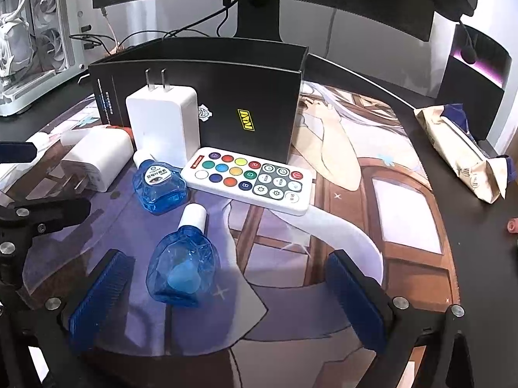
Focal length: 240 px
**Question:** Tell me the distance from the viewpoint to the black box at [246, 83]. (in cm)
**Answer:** ~13.5 cm

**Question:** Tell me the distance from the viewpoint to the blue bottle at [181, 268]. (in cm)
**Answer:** ~9.6 cm

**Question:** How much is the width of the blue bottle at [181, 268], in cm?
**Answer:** ~3.0 cm

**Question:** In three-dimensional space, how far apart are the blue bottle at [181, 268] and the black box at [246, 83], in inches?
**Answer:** ~4.3 in

